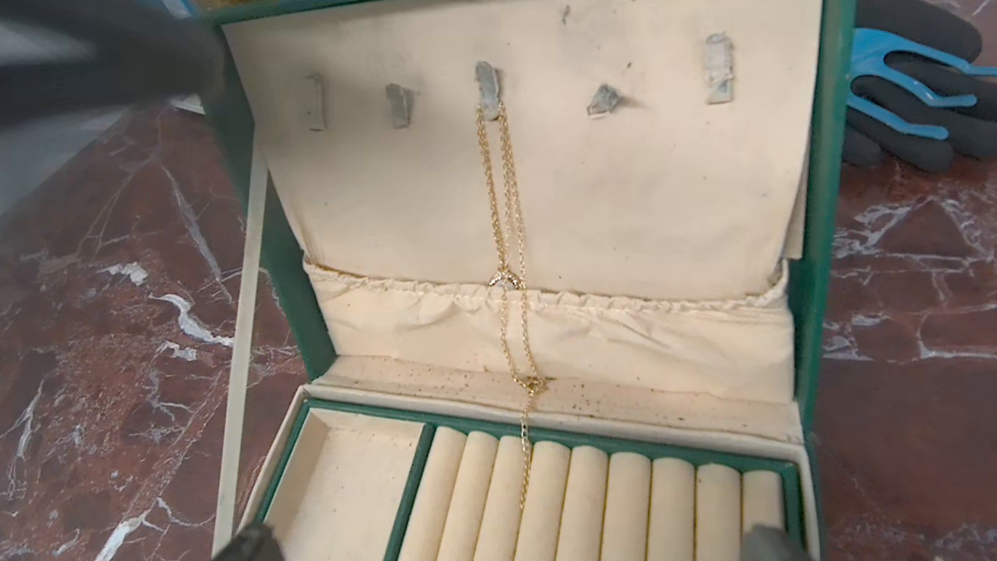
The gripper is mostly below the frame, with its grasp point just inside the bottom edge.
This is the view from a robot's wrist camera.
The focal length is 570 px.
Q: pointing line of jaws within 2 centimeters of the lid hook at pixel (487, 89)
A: no
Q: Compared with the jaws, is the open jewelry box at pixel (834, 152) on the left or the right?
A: right
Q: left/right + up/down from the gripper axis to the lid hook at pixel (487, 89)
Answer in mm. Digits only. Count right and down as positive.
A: -10, -35
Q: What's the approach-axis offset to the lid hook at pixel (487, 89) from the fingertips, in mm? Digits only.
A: 147
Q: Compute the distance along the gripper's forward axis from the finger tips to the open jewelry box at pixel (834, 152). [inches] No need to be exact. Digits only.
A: 4
